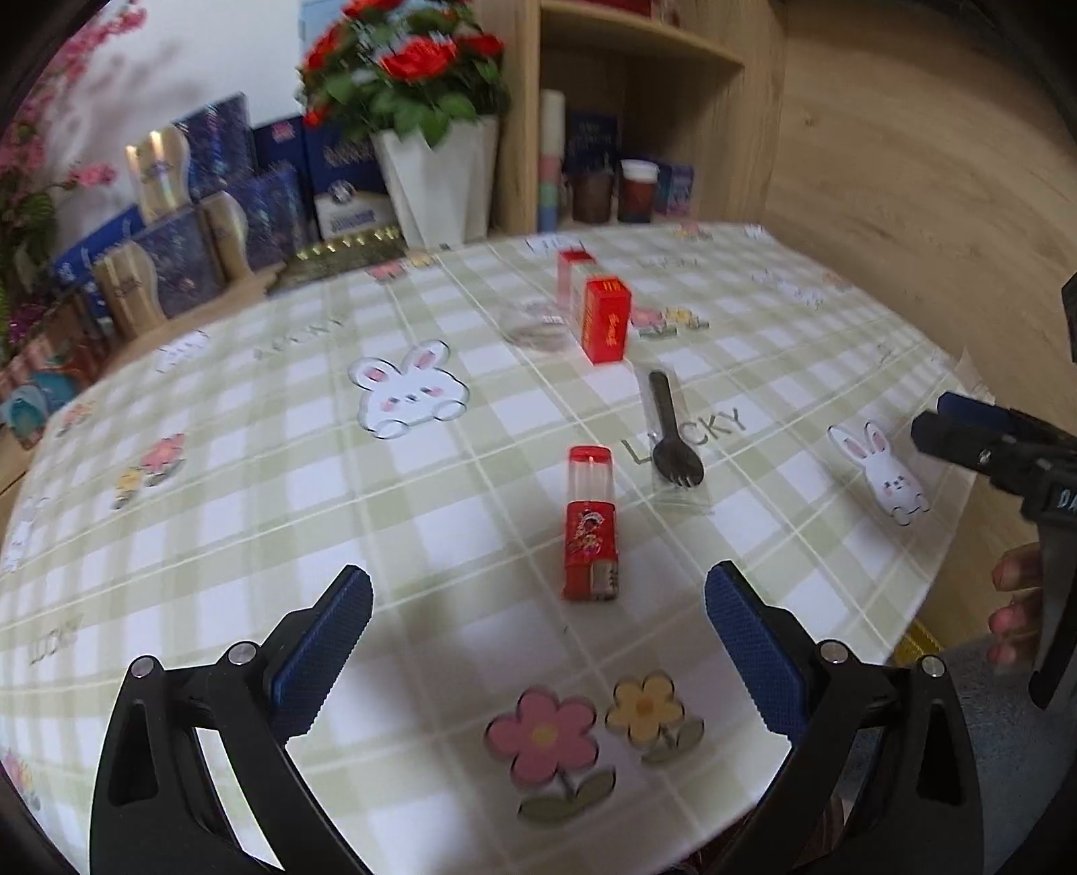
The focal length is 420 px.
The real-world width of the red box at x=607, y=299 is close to 0.031 meters.
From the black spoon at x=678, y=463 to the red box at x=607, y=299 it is 0.113 meters.
